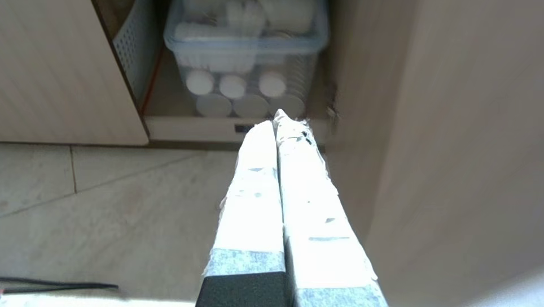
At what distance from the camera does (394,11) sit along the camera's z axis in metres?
0.43

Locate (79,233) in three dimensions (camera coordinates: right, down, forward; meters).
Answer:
(-0.414, 0.172, 0.754)

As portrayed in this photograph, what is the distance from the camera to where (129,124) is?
0.77m

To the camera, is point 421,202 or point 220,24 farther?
point 220,24

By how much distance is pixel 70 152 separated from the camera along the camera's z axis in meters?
0.87

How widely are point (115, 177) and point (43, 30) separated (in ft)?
1.25

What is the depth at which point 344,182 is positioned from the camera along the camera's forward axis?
2.223 feet

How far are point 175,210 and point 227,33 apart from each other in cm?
39.4

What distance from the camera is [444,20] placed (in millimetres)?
334

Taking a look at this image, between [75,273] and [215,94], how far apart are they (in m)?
0.47

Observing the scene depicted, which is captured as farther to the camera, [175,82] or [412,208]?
[175,82]

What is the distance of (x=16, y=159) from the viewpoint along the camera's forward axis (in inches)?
33.57

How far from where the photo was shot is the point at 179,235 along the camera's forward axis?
0.76m

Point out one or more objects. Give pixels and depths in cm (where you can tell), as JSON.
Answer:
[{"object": "open door", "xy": [476, 115], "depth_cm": 30.5}, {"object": "black cable", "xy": [4, 279]}, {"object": "white slotted basket", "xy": [134, 44], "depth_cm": 77.8}]

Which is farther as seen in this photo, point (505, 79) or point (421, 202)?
point (421, 202)

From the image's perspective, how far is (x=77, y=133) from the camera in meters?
0.80

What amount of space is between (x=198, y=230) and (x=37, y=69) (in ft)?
1.45

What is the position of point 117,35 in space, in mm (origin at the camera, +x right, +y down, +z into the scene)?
(-305, -230, 691)
